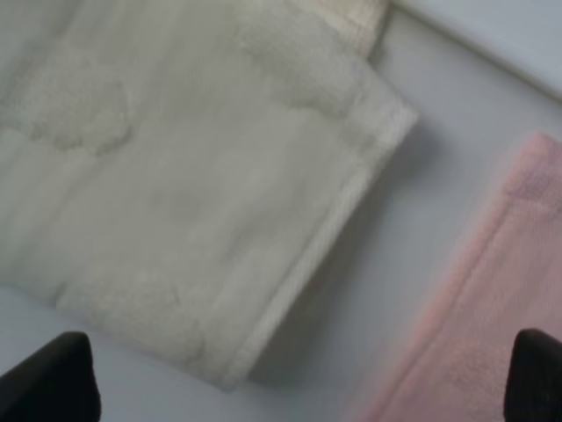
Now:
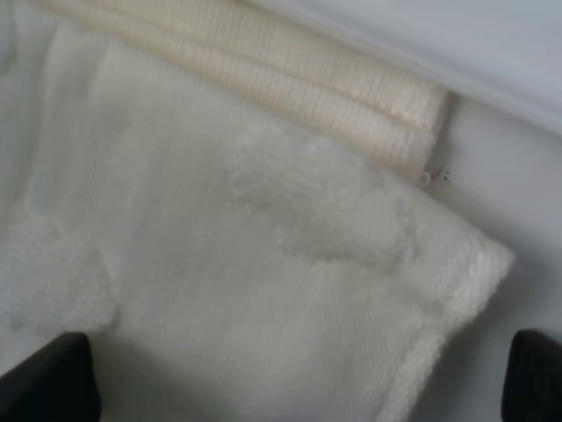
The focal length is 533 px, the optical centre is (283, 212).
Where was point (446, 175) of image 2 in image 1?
[383, 60]
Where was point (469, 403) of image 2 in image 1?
[381, 230]
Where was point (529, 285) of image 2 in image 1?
[428, 143]
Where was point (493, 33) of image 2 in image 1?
out of view
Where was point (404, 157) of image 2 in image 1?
[357, 42]
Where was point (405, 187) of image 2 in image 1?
[359, 54]
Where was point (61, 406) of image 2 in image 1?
on the gripper
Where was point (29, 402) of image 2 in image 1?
on the gripper
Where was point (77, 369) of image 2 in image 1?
on the gripper
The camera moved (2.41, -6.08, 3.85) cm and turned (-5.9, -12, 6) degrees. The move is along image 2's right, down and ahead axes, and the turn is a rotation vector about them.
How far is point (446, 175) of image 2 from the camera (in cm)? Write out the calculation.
Match in image 1: (383, 60)
Lens distortion: small
Without the rotation = (383, 60) rotated by (5.9, 12, -6) degrees = (490, -30)
Shift in y = -30 - 175 = -205 px
Pixels from centre = -30 - 212 = -242 px
Depth = (focal length * move down - pixels from centre * move ahead) / shift = (533 * (-6.08) - (-242) * 3.85) / (-205) = (-3240.64 - (-931.7)) / (-205) = -2308.94 / (-205) = 11.3 cm
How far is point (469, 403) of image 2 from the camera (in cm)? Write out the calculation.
Match in image 1: (381, 230)
Lens distortion: small
Without the rotation = (381, 230) rotated by (5.9, 12, -6) degrees = (502, 157)
Shift in y = 157 - 403 = -246 px
Pixels from centre = 157 - 212 = -55 px
Depth = (focal length * move down - pixels from centre * move ahead) / shift = (533 * (-6.08) - (-55) * 3.85) / (-246) = (-3240.64 - (-211.75)) / (-246) = -3028.89 / (-246) = 12.3 cm
